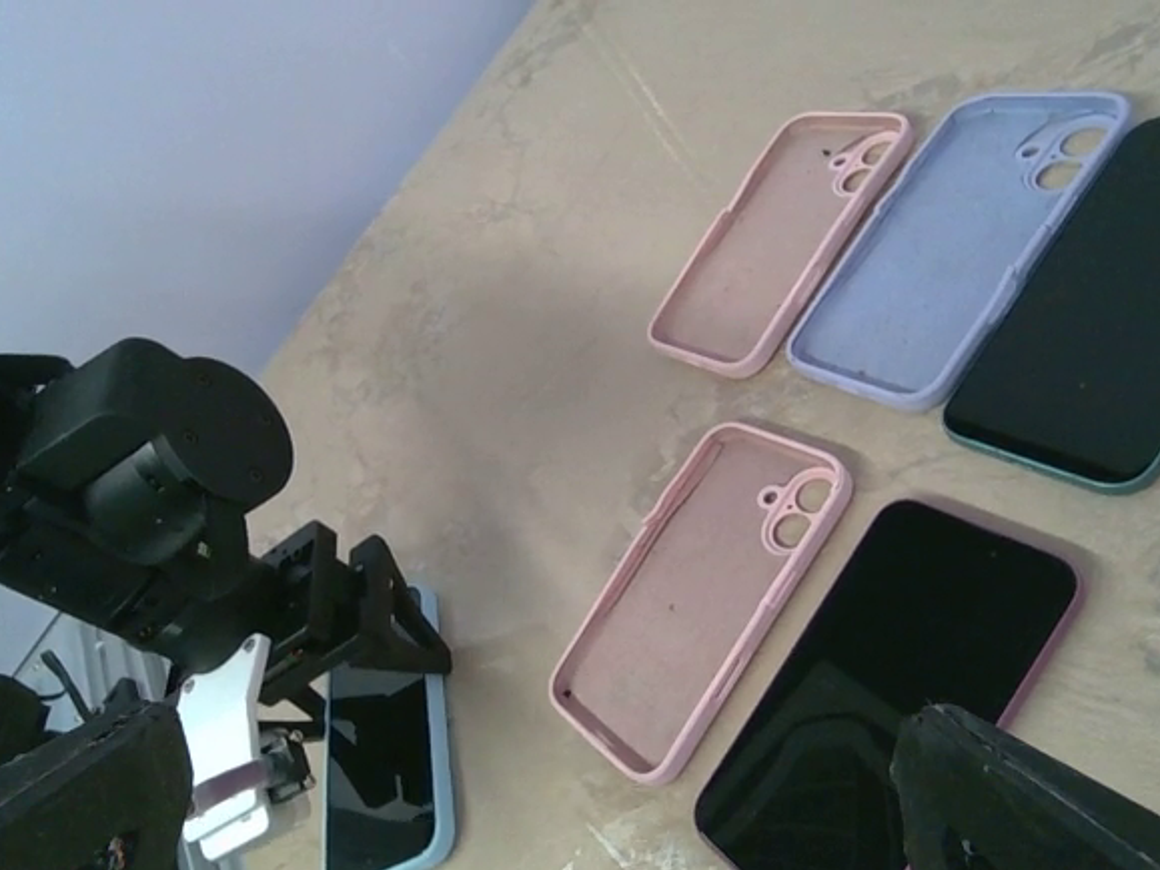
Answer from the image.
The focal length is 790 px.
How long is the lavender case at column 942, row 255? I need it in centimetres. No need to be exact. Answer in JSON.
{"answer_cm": 16}
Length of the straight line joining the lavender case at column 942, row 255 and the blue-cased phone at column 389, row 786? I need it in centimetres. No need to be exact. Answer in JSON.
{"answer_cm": 35}
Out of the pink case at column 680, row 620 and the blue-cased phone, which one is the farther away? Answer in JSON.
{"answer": "blue-cased phone"}
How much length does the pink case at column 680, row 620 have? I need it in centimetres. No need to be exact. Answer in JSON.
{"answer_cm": 15}
